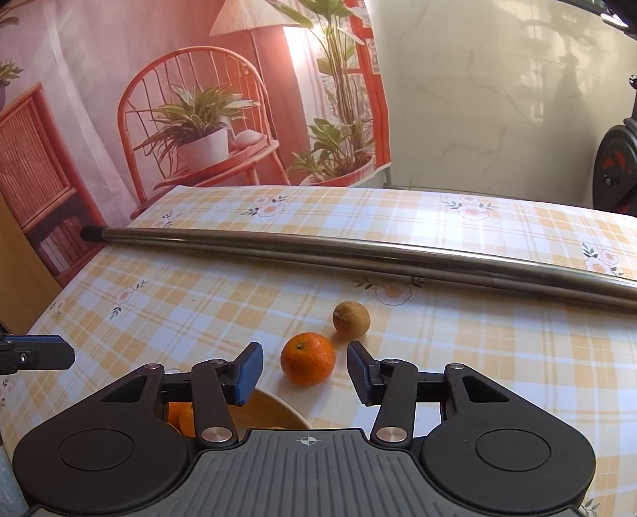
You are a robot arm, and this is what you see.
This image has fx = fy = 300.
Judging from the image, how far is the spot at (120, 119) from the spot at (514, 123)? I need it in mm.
1383

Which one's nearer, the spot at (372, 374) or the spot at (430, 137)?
spot at (372, 374)

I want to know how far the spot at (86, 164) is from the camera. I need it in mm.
519

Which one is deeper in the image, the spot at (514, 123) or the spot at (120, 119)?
spot at (514, 123)

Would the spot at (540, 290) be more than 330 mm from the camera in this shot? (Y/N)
N.

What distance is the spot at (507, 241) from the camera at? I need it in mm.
263

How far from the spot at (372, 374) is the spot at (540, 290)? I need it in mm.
199

